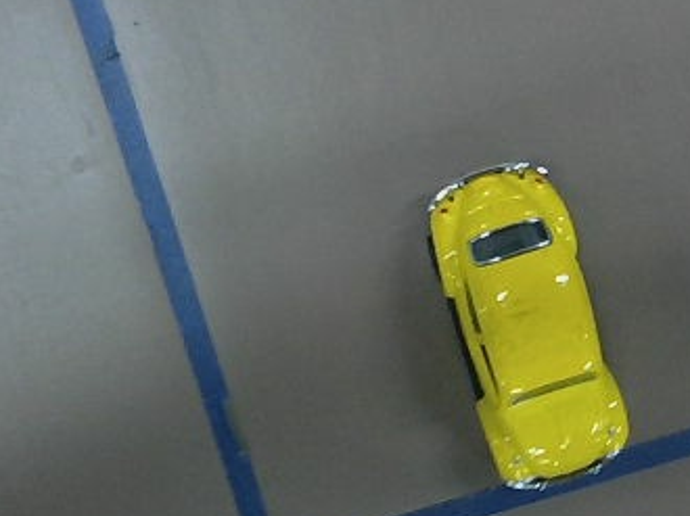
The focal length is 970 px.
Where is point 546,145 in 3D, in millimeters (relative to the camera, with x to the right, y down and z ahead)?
(70, -39, 336)

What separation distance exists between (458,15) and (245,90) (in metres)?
0.077

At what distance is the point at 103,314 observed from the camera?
13.58 inches

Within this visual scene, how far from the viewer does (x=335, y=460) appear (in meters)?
0.351

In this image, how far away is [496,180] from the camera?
325 millimetres

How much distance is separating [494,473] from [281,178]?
132 mm

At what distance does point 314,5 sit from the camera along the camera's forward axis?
33.1 cm

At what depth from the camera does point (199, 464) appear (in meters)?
0.352

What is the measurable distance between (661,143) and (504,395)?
104 millimetres

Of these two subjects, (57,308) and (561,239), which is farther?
(57,308)

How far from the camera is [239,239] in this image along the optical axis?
0.341 metres

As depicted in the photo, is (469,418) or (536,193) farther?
(469,418)

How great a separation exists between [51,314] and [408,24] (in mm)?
162

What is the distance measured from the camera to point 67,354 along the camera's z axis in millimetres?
347

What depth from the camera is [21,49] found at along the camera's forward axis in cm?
33.4

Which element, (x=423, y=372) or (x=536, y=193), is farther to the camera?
(x=423, y=372)

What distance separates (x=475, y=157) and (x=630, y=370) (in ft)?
0.313

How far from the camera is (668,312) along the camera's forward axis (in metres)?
0.343

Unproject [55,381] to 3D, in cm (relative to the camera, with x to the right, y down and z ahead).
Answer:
(-10.4, 4.4, 34.8)

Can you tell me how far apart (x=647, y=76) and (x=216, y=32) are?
0.487ft

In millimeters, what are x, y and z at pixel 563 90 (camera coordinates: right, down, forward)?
(75, -58, 334)
